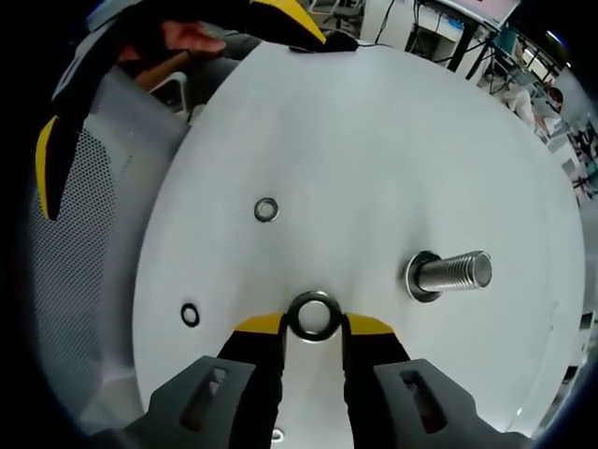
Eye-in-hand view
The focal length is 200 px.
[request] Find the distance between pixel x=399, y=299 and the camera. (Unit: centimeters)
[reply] 12.1 centimetres.
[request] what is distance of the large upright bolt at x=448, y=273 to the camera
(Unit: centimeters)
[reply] 7.9 centimetres.
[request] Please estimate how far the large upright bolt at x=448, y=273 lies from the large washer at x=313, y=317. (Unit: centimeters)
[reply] 8.6 centimetres.
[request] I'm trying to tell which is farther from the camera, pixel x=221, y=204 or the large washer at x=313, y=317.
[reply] Pixel x=221, y=204.
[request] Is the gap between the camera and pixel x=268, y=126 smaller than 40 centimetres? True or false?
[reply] True.
